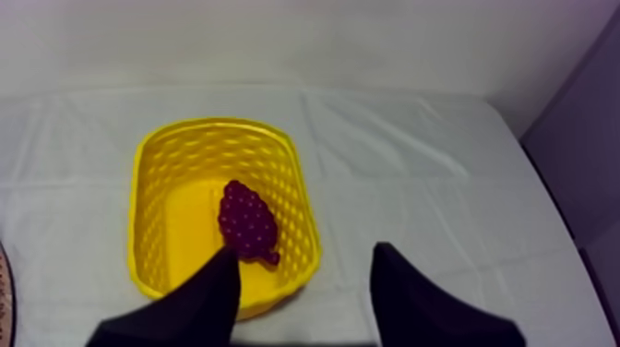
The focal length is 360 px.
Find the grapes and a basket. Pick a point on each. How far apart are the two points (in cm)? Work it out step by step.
Grapes: at (245, 221), depth ≈ 38.7 cm
Basket: at (166, 185), depth ≈ 40.7 cm
Gap across the image ≈ 11.2 cm
Depth gap = 40.7 - 38.7 = 2.0 cm
Total distance = sqrt(gap across the image^2 + depth gap^2) = sqrt(11.2^2 + 2.0^2) = 11.4 cm
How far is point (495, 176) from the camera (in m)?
0.601
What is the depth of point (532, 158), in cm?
87.6
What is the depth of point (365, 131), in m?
0.590
